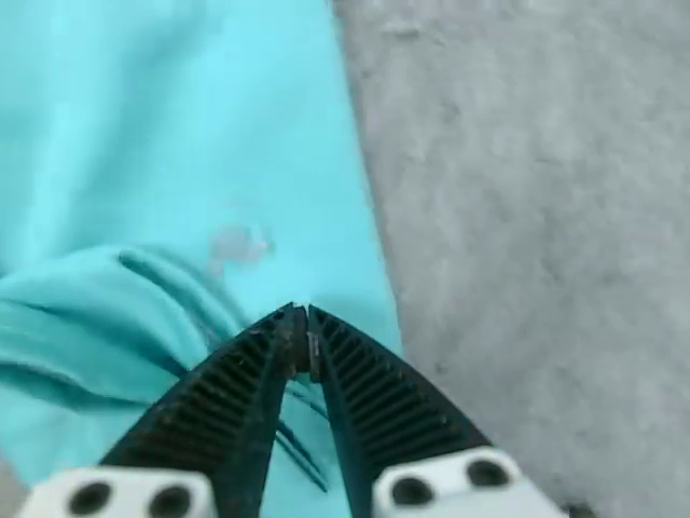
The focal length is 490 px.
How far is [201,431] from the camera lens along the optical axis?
89 mm

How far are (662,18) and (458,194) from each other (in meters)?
0.078

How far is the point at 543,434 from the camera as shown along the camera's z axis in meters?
0.190

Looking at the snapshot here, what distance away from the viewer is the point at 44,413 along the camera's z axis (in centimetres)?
14.2

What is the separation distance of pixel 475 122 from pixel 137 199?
0.100 metres

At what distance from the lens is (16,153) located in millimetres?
131

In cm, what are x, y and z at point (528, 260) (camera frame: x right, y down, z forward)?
(6.4, 0.3, 16.4)

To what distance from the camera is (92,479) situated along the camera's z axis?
74 mm

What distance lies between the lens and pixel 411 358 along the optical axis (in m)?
0.171

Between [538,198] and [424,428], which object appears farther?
[538,198]

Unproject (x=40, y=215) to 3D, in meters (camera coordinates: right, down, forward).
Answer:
(-0.079, -0.010, 0.131)

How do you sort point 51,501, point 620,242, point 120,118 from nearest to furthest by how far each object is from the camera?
point 51,501, point 120,118, point 620,242

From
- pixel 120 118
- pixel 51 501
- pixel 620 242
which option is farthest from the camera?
pixel 620 242

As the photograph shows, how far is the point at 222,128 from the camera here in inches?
5.43

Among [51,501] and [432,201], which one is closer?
[51,501]

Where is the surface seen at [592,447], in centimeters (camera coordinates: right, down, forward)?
(10.1, 7.8, 19.6)

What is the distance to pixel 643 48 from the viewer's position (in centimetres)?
14.6

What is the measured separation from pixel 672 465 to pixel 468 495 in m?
0.188

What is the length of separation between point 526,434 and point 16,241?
184 millimetres

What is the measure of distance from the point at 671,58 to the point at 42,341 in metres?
0.199

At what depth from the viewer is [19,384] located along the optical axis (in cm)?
13.8

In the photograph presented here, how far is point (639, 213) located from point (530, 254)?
3.9 centimetres

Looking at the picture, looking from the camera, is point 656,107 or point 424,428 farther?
point 656,107
